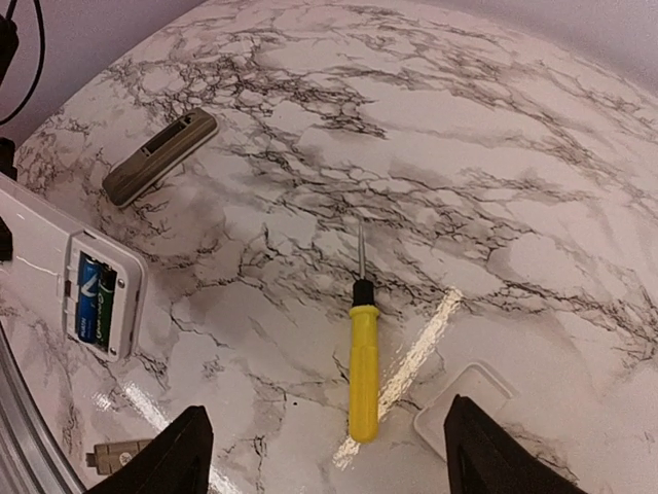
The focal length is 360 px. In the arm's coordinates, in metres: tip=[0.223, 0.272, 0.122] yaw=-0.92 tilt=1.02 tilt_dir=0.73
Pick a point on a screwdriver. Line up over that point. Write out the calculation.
Screwdriver: at (364, 355)
Spot straight below the gripper: (348, 431)
Gap right in the image: about 0.011 m
Gap up in the image: about 0.044 m
Image right, in the arm's axes = (cos(yaw), sin(yaw)) = (cos(-0.92), sin(-0.92)) = (0.606, -0.796)
Image up, in the arm's axes = (-sin(yaw), cos(yaw)) = (0.796, 0.606)
Move = gap right * image right + gap up * image up = 0.011 * (0.606, -0.796) + 0.044 * (0.796, 0.606) = (0.042, 0.018) m
Goal = tip + move = (0.223, 0.272) + (0.042, 0.018) = (0.265, 0.290) m
Length of the move = sqrt(0.042^2 + 0.018^2) = 0.046 m
Already lined up (within 0.02 m)? 0.046 >= 0.02, so no
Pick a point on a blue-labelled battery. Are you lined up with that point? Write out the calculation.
Blue-labelled battery: at (89, 268)
Spot straight below the gripper: (348, 431)
Gap right in the image: about -0.095 m
Gap up in the image: about 0.051 m
Image right, in the arm's axes = (cos(yaw), sin(yaw)) = (cos(-0.92), sin(-0.92)) = (0.606, -0.796)
Image up, in the arm's axes = (-sin(yaw), cos(yaw)) = (0.796, 0.606)
Move = gap right * image right + gap up * image up = -0.095 * (0.606, -0.796) + 0.051 * (0.796, 0.606) = (-0.017, 0.107) m
Goal = tip + move = (0.223, 0.272) + (-0.017, 0.107) = (0.206, 0.379) m
Length of the move = sqrt((-0.017)^2 + 0.107^2) = 0.108 m
Lined up (within 0.02 m)? 0.108 >= 0.02, so no
